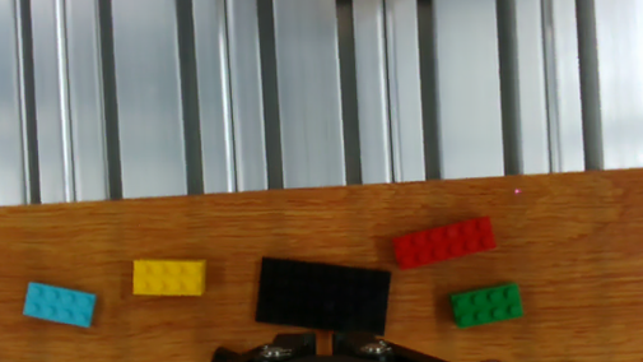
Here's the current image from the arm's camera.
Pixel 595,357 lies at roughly 11.3 inches from the camera.
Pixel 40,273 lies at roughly 11.2 inches from the camera.
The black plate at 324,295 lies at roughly 11.0 inches from the camera.
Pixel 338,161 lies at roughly 11.4 inches from the camera.
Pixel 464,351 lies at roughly 11.2 inches from the camera.
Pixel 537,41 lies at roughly 11.5 inches from the camera.
